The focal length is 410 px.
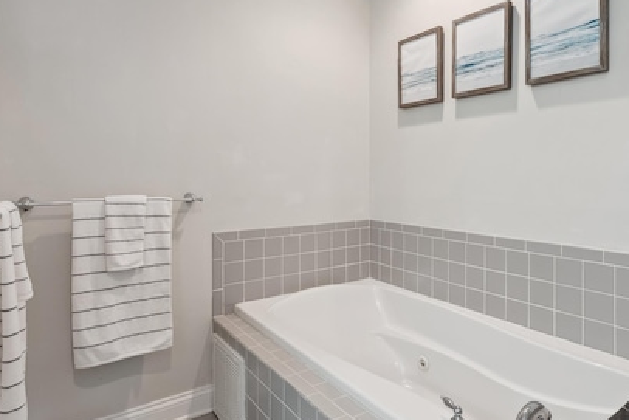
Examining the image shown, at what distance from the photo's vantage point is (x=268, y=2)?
7.28 ft

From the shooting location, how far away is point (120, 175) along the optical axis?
6.25 feet

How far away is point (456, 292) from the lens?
2.11 meters

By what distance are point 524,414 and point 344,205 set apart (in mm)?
1658

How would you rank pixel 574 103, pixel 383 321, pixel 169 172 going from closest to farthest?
1. pixel 574 103
2. pixel 169 172
3. pixel 383 321

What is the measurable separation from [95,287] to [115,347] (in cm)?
28

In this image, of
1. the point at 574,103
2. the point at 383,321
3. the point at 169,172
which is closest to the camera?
the point at 574,103

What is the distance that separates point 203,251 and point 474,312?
1.40 meters

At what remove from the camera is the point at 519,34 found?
5.68ft

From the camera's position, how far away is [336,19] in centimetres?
246

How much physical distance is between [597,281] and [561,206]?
1.05 ft

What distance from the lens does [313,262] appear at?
2.48 m

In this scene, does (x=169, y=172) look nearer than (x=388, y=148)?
Yes

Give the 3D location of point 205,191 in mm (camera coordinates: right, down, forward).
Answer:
(-543, -102, 2113)

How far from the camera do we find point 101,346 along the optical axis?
1835 mm

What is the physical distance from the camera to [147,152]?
1.96 metres

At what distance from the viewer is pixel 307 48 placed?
2.36 m

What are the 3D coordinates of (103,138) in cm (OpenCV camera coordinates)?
(-92, -32, 186)

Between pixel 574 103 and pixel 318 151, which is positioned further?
pixel 318 151

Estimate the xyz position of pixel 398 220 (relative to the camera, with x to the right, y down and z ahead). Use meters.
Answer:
(0.53, 0.06, 2.46)

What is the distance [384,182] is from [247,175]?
34.1 inches

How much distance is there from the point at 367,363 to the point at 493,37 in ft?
5.83
